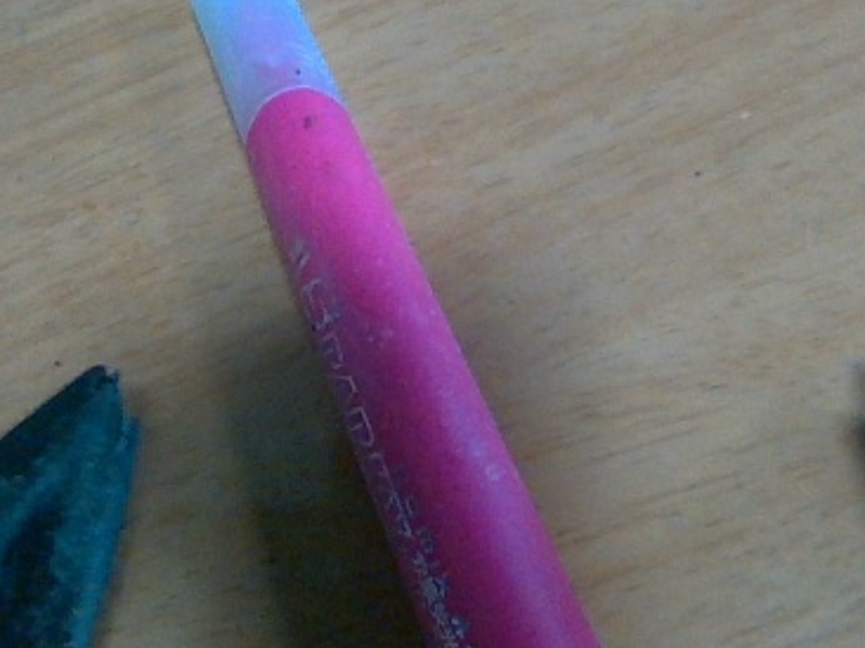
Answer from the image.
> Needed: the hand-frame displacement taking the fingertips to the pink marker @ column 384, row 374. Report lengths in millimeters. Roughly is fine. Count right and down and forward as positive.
(-11, -5, 2)
